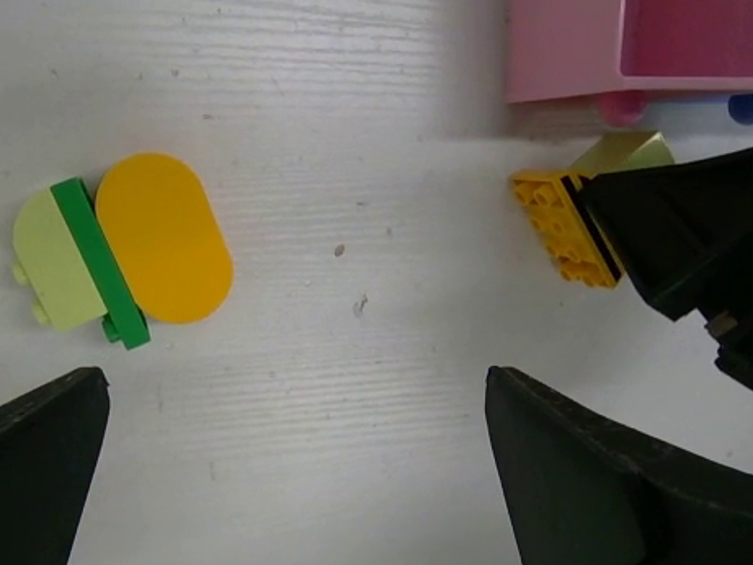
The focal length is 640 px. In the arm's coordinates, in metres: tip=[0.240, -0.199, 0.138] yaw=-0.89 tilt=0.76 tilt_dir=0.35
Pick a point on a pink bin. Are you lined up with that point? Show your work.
Pink bin: at (641, 5)
Going straight down, the gripper lands at: (223, 312)
Offset right in the image: about 0.203 m
Offset up in the image: about 0.132 m
Image right, in the arm's axes = (cos(yaw), sin(yaw)) = (cos(-0.89), sin(-0.89)) = (0.629, -0.777)
Image up, in the arm's axes = (-sin(yaw), cos(yaw)) = (0.777, 0.629)
Move = offset right * image right + offset up * image up = 0.203 * (0.629, -0.777) + 0.132 * (0.777, 0.629) = (0.230, -0.075) m
Goal = tip + move = (0.240, -0.199) + (0.230, -0.075) = (0.470, -0.274) m
Length of the move = sqrt(0.230^2 + (-0.075)^2) = 0.242 m
Lined up (within 0.02 m)? 0.242 >= 0.02, so no
